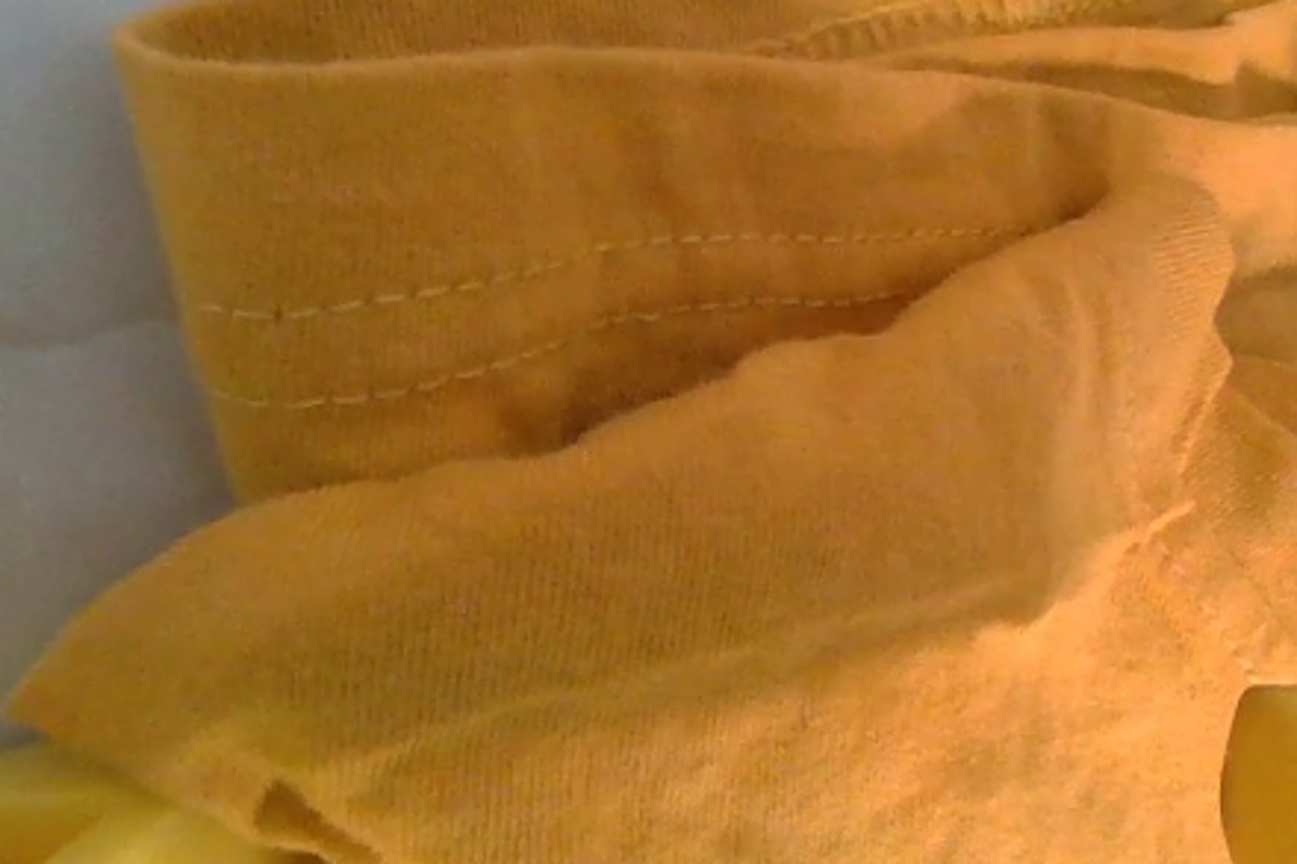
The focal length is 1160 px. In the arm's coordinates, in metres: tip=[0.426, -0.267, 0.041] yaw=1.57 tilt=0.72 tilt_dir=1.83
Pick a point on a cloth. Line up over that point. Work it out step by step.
Cloth: pixel (838, 334)
Spot straight below the gripper: (786, 739)
Offset right in the picture ≈ 0.014 m
Offset up in the picture ≈ 0.029 m
Picture right, in the arm's axes = (cos(yaw), sin(yaw)) = (cos(1.57), sin(1.57)) = (0.001, 1.000)
Picture up, in the arm's axes = (-sin(yaw), cos(yaw)) = (-1.000, 0.001)
Move = offset right × picture right + offset up × picture up = 0.014 × (0.001, 1.000) + 0.029 × (-1.000, 0.001) = (-0.029, 0.014) m
Target = tip + move = (0.426, -0.267) + (-0.029, 0.014) = (0.397, -0.253) m
Length of the move = √((-0.029)² + 0.014²) = 0.032 m
Lined up already (within 0.02 m)? 0.032 ≥ 0.02, so no
